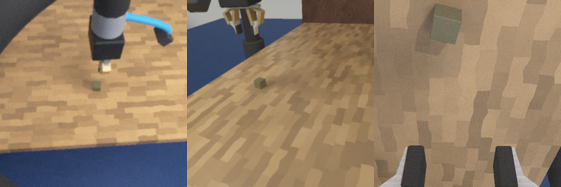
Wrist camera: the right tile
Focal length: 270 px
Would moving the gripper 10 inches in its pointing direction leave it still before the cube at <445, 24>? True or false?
false
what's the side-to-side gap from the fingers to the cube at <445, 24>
Centering the tool tip on the cube at <445, 24> calls for a sideways translation of 1.1 centimetres left.
